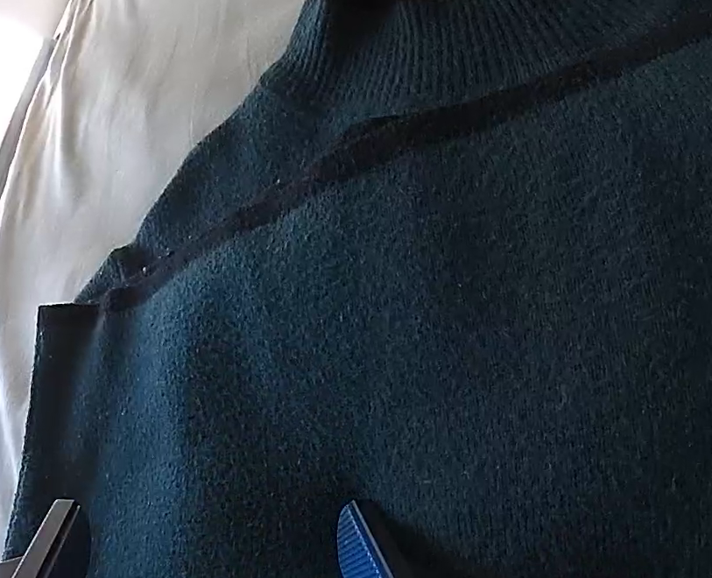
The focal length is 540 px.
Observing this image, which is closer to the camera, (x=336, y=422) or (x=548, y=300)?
(x=548, y=300)

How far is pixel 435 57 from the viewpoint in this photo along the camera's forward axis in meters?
0.147

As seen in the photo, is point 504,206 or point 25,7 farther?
point 25,7

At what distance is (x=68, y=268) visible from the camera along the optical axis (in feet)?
0.995

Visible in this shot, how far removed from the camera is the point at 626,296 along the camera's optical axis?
0.092 m

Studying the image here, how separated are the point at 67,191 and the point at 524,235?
0.357 metres

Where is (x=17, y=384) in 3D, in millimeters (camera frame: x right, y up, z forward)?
(-218, -58, 298)

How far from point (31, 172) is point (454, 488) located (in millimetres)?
524

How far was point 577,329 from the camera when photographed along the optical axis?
0.097 m

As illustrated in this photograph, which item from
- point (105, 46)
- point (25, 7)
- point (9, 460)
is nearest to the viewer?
point (9, 460)

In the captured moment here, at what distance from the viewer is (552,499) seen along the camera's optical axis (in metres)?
0.088

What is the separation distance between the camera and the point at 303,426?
0.130 meters

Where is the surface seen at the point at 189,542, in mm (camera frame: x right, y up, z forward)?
(-46, -73, 137)

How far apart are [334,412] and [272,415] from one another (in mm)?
20

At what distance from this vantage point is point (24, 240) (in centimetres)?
39.5

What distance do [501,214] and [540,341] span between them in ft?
0.097

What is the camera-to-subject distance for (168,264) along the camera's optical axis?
200mm

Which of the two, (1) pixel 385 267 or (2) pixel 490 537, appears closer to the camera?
(2) pixel 490 537

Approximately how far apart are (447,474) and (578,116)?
0.082 metres

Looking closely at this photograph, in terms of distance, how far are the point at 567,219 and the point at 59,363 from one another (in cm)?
22.0

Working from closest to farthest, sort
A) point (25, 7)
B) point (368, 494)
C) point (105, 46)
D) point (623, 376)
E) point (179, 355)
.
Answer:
point (623, 376) < point (368, 494) < point (179, 355) < point (105, 46) < point (25, 7)

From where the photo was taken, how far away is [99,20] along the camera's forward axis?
51.8 centimetres

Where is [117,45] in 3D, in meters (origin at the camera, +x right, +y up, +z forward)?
(-0.194, 0.225, 0.415)
